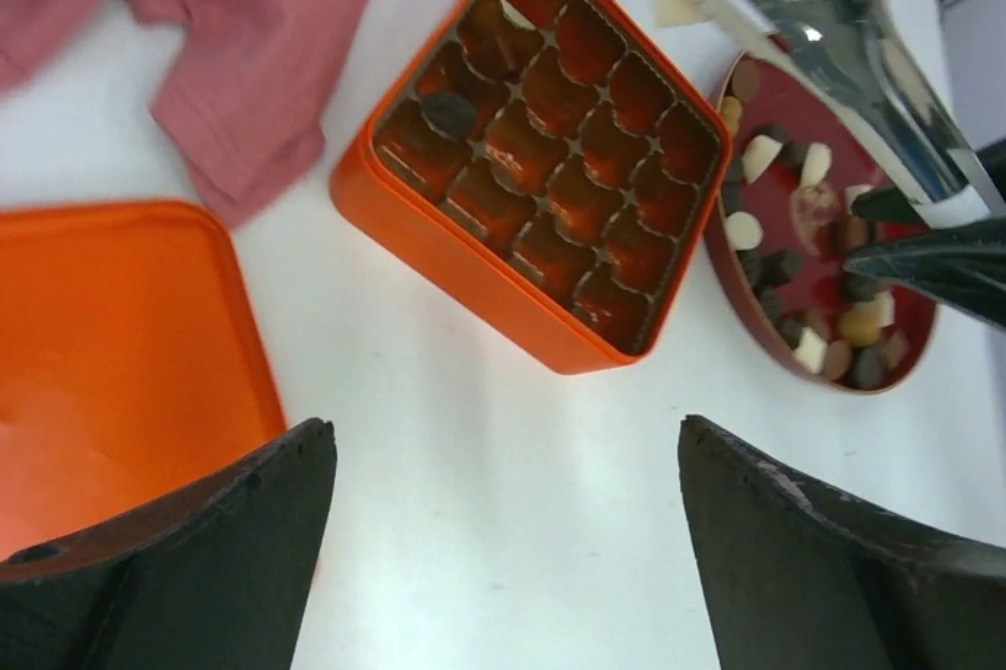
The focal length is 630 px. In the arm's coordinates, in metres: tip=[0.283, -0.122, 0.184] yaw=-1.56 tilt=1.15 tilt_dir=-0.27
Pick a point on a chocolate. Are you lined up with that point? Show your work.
Chocolate: at (449, 109)
Where the gripper would land if it went straight down: (319, 450)
Error right in the picture ≈ 0.045 m
Error up in the picture ≈ 0.165 m
Picture right, in the arm's axes = (cos(yaw), sin(yaw)) = (cos(-1.56), sin(-1.56)) = (0.011, -1.000)
Picture up, in the arm's axes = (-sin(yaw), cos(yaw)) = (1.000, 0.011)
Move = error right × picture right + error up × picture up = 0.045 × (0.011, -1.000) + 0.165 × (1.000, 0.011) = (0.165, -0.043) m
Goal = tip + move = (0.283, -0.122) + (0.165, -0.043) = (0.448, -0.165) m
Length of the move = √(0.165² + (-0.043)²) = 0.171 m
Lined up (within 0.02 m)? 0.171 ≥ 0.02, so no
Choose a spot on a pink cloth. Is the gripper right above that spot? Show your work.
Pink cloth: at (247, 86)
Where the gripper would land if it went straight down: (319, 450)
Error right in the picture ≈ -0.046 m
Error up in the picture ≈ 0.153 m
Picture right, in the arm's axes = (cos(yaw), sin(yaw)) = (cos(-1.56), sin(-1.56)) = (0.011, -1.000)
Picture up, in the arm's axes = (-sin(yaw), cos(yaw)) = (1.000, 0.011)
Move = error right × picture right + error up × picture up = -0.046 × (0.011, -1.000) + 0.153 × (1.000, 0.011) = (0.152, 0.048) m
Goal = tip + move = (0.283, -0.122) + (0.152, 0.048) = (0.435, -0.074) m
Length of the move = √(0.152² + 0.048²) = 0.159 m
Lined up (within 0.02 m)? 0.159 ≥ 0.02, so no
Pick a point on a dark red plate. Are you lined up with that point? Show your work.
Dark red plate: at (791, 210)
Where the gripper would land if it went straight down: (319, 450)
Error right in the picture ≈ 0.363 m
Error up in the picture ≈ 0.193 m
Picture right, in the arm's axes = (cos(yaw), sin(yaw)) = (cos(-1.56), sin(-1.56)) = (0.011, -1.000)
Picture up, in the arm's axes = (-sin(yaw), cos(yaw)) = (1.000, 0.011)
Move = error right × picture right + error up × picture up = 0.363 × (0.011, -1.000) + 0.193 × (1.000, 0.011) = (0.197, -0.361) m
Goal = tip + move = (0.283, -0.122) + (0.197, -0.361) = (0.480, -0.483) m
Length of the move = √(0.197² + (-0.361)²) = 0.411 m
Lined up (within 0.02 m)? 0.411 ≥ 0.02, so no
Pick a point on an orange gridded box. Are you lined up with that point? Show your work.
Orange gridded box: at (542, 211)
Where the gripper would land if it went straight down: (319, 450)
Error right in the picture ≈ 0.096 m
Error up in the picture ≈ 0.121 m
Picture right, in the arm's axes = (cos(yaw), sin(yaw)) = (cos(-1.56), sin(-1.56)) = (0.011, -1.000)
Picture up, in the arm's axes = (-sin(yaw), cos(yaw)) = (1.000, 0.011)
Move = error right × picture right + error up × picture up = 0.096 × (0.011, -1.000) + 0.121 × (1.000, 0.011) = (0.122, -0.095) m
Goal = tip + move = (0.283, -0.122) + (0.122, -0.095) = (0.405, -0.217) m
Length of the move = √(0.122² + (-0.095)²) = 0.155 m
Lined up (within 0.02 m)? 0.155 ≥ 0.02, so no
